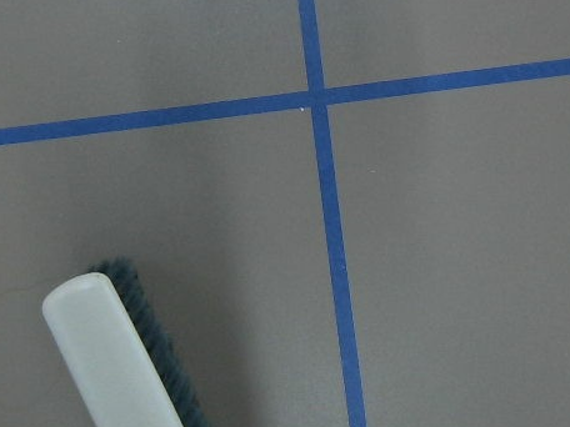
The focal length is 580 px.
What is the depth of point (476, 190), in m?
0.343
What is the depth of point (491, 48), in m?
0.346
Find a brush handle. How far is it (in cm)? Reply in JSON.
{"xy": [110, 366], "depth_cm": 29.0}
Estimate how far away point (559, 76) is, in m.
0.345
